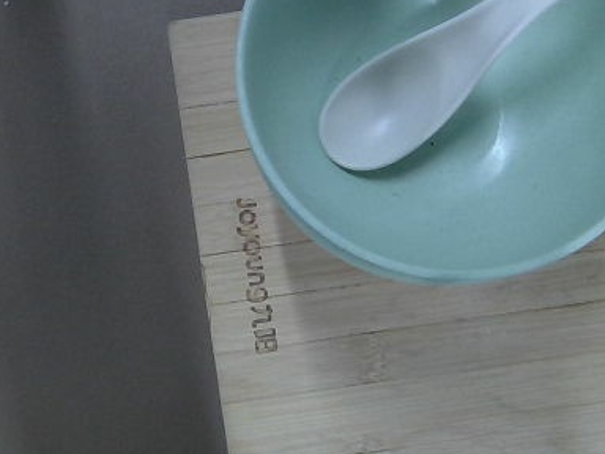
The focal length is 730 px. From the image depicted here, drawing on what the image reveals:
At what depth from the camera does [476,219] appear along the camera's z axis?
0.858ft

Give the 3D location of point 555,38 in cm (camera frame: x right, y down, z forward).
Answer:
(9.1, -6.8, 26.6)

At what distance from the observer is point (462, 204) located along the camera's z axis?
0.884ft

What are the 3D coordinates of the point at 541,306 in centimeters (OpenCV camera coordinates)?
(10.8, 3.6, 33.3)

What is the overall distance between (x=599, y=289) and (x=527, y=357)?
45mm

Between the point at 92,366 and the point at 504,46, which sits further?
the point at 92,366

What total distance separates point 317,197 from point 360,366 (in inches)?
4.35

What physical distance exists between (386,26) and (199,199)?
0.375ft

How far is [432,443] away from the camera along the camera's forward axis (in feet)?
1.087

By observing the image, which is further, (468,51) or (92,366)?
(92,366)

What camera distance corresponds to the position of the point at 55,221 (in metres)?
0.340

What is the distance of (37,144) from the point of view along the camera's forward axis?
0.341 metres

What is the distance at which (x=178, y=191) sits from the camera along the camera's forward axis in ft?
1.116

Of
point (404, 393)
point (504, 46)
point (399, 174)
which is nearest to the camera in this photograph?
point (504, 46)

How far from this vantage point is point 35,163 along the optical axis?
34.1cm

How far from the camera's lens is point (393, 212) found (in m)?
0.267

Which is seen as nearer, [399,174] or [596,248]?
[399,174]

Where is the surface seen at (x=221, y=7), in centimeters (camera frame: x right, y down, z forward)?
(-3.8, -10.4, 34.2)

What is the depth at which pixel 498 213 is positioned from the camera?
26.0 centimetres

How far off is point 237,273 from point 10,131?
0.419 feet

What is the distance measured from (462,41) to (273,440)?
0.191 metres

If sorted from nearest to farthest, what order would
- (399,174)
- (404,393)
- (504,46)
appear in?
1. (504,46)
2. (399,174)
3. (404,393)

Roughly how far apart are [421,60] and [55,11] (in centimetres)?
18.3
